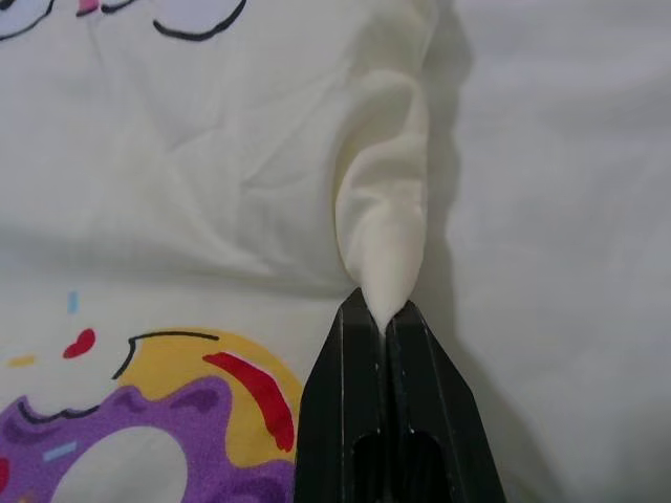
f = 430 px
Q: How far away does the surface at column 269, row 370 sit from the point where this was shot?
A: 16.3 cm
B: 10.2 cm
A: B
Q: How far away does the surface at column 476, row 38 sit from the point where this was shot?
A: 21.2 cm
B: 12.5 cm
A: B
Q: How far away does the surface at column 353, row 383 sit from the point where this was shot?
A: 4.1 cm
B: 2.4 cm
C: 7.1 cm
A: C
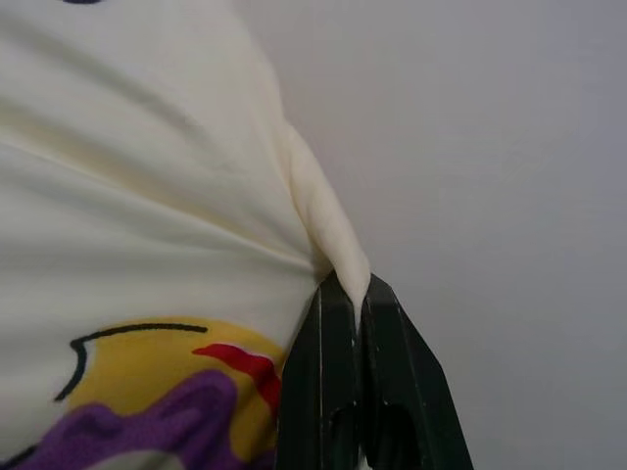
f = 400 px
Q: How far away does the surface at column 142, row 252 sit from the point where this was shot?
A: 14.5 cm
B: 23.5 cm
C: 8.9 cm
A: C
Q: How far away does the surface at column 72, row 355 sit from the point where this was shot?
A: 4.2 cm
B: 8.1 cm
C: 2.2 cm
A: B
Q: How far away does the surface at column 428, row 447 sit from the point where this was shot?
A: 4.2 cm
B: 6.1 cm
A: B
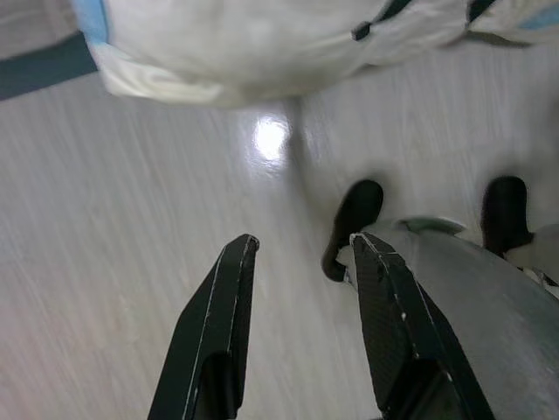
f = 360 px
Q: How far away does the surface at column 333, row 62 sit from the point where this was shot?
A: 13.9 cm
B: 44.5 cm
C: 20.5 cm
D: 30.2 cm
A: D
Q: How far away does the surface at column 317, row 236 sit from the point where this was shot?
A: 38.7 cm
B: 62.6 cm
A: B
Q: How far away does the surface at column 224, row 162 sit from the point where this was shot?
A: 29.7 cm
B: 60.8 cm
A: B
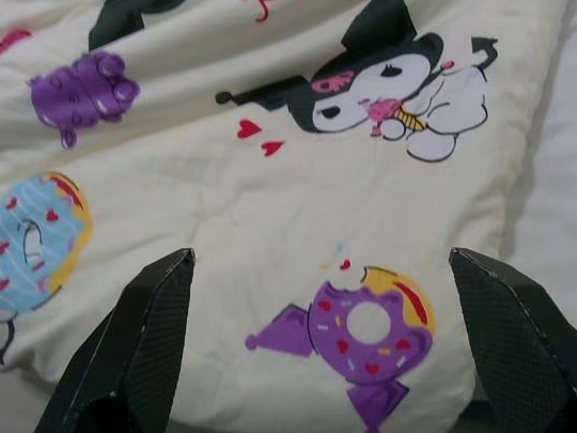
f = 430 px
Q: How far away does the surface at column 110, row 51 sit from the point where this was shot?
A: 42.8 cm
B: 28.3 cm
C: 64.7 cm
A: A
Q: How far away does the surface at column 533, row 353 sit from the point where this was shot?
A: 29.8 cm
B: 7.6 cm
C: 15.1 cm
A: B
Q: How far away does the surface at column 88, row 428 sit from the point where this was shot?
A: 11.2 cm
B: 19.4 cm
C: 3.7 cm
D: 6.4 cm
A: D
